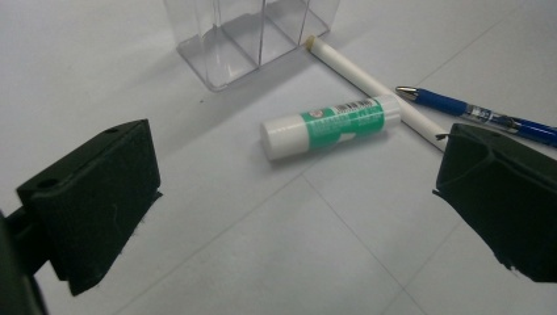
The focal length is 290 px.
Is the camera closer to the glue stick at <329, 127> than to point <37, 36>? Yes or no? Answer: yes
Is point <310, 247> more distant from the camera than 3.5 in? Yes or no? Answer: yes
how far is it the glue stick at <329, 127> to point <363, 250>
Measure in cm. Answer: The distance is about 7.9 cm.
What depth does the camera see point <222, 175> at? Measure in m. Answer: Estimated at 0.186 m.
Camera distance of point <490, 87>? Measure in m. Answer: 0.247 m or so.
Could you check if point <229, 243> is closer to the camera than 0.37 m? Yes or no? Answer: yes
